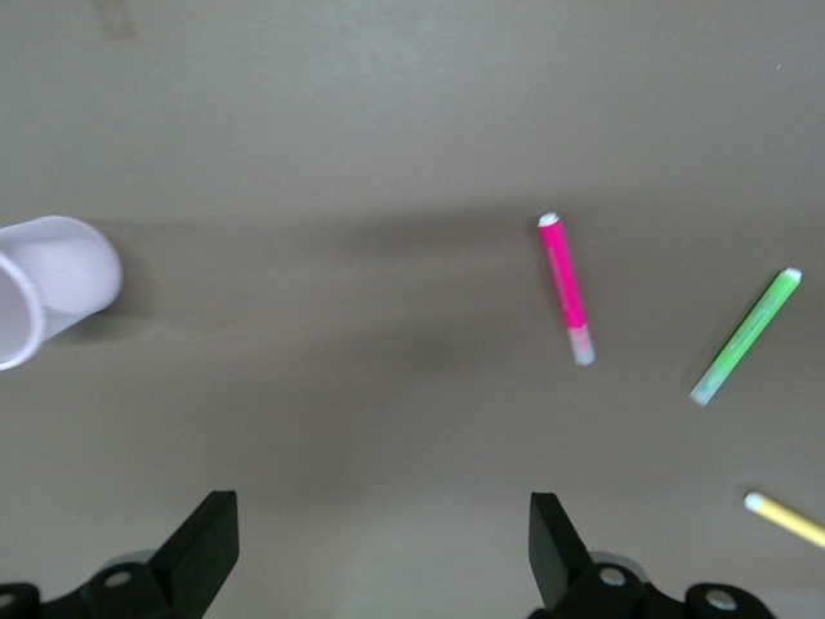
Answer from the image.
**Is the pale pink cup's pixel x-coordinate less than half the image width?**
yes

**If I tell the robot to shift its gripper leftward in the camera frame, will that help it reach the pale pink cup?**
yes

